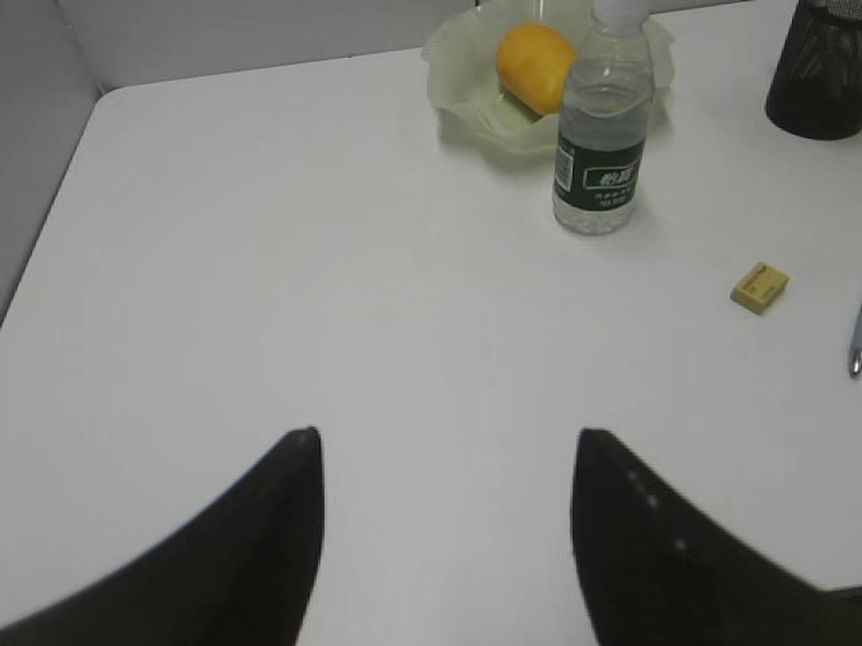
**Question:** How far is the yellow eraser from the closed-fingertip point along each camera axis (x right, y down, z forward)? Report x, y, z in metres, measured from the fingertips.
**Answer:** [0.205, -0.040, 0.306]

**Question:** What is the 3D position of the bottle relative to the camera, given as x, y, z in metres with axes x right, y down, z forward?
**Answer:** [0.109, -0.117, 0.413]

